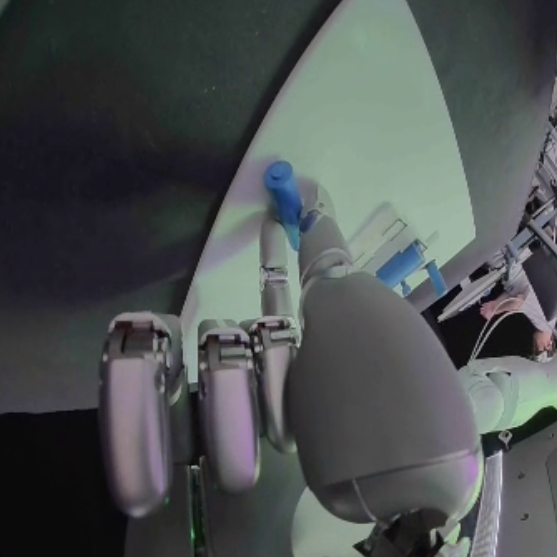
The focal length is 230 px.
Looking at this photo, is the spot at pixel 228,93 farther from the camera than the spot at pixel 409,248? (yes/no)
no
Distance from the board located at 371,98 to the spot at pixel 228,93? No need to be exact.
65 millimetres
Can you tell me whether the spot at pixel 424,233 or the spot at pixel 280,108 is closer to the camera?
the spot at pixel 280,108
